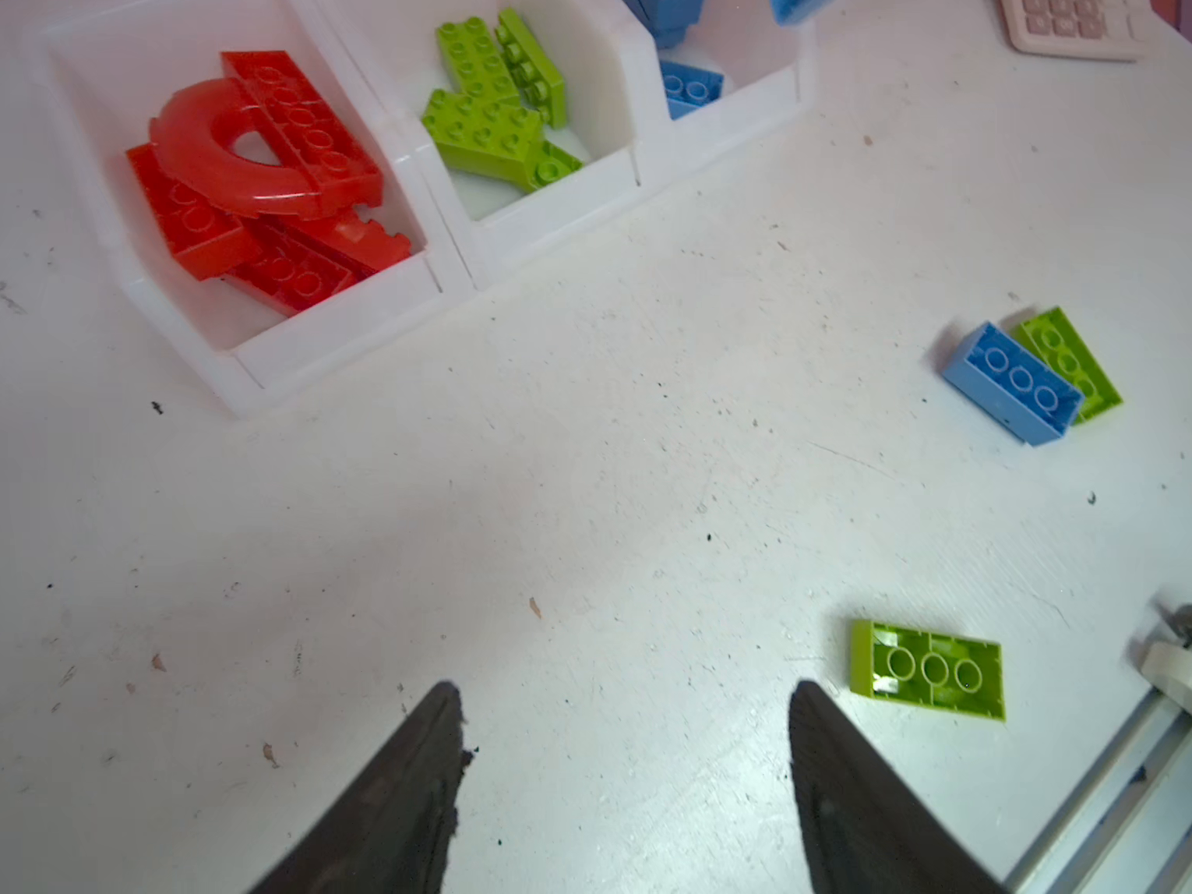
Question: If a vertical line swept across the image from right to left, which would it hit last: the red arch or the lone green brick at pixel <925, 670>? Answer in JSON.
Answer: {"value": "the red arch"}

Question: If the wrist camera rolled 180 degrees about its lens axis, on which side of the red arch would the green neighbour appear, left or right? Answer in JSON.
Answer: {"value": "left"}

Question: Would taping a card over the right half of the image leave the lone green brick at pixel <925, 670> mostly uncovered? Answer in JSON.
Answer: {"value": "no"}

